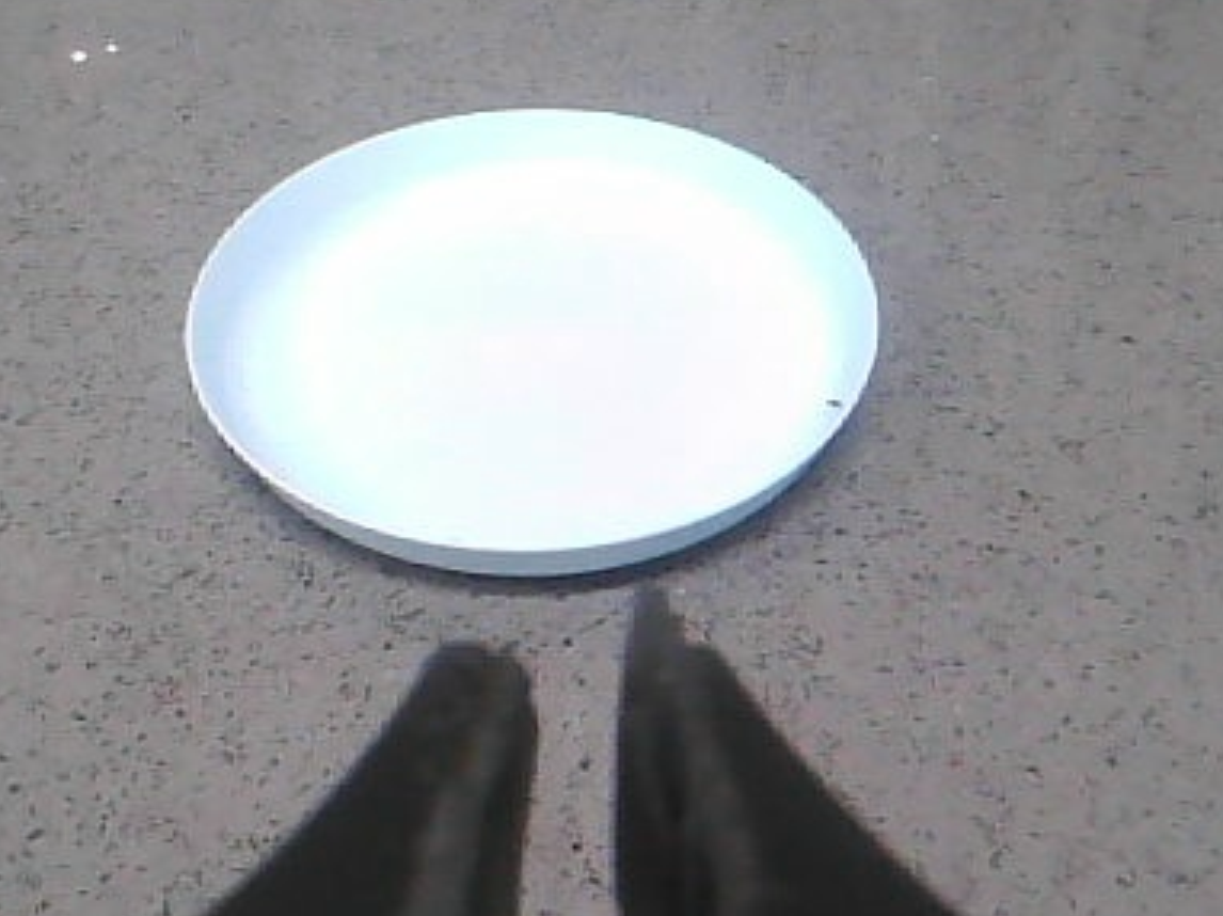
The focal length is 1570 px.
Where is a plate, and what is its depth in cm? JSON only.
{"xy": [507, 344], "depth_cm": 43.9}
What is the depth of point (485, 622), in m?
0.36
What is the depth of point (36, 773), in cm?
33.5
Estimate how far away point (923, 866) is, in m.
0.32
